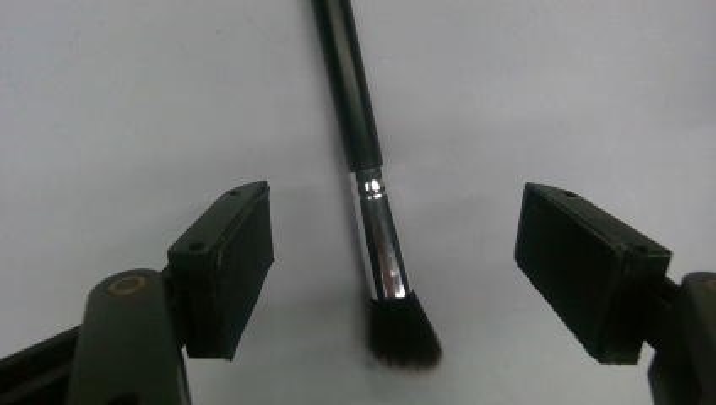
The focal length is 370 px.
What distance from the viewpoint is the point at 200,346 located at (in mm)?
69

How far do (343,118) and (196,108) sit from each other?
0.157 ft

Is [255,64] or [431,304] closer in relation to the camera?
[255,64]

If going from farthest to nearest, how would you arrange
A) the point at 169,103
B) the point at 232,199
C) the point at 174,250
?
1. the point at 169,103
2. the point at 232,199
3. the point at 174,250

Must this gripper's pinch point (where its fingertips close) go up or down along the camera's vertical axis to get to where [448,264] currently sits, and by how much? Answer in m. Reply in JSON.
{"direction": "down", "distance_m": 0.022}

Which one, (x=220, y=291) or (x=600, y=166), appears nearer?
(x=220, y=291)

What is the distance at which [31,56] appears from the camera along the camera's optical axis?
10.9 centimetres

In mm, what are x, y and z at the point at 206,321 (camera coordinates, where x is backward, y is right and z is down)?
(-67, -28, 22)

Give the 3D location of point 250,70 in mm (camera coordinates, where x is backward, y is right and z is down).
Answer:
(-120, -35, -44)

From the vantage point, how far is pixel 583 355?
0.531 ft

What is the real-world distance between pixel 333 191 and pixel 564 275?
0.252 feet

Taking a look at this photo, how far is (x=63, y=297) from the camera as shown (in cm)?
12.1

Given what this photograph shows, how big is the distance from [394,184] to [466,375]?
88 millimetres

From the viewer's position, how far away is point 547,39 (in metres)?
0.135

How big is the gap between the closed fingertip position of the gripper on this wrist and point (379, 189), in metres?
0.015

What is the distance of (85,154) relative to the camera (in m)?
0.115

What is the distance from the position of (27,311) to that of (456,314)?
0.152 metres

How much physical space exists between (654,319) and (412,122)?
90 millimetres

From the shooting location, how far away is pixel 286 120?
124 mm

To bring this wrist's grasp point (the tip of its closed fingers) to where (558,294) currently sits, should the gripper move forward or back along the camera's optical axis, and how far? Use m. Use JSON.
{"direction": "back", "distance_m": 0.027}

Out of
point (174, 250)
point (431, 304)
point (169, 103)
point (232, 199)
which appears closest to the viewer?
point (174, 250)

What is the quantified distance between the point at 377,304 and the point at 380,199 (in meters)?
0.037

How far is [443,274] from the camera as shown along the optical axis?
14.4 centimetres

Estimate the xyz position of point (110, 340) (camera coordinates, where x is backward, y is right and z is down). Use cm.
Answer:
(-5.1, -3.5, 1.9)

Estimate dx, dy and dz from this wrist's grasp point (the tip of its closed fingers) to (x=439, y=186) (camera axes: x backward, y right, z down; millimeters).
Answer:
(-26, 21, -8)

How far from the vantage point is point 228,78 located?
11.9 centimetres

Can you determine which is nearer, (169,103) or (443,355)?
(169,103)
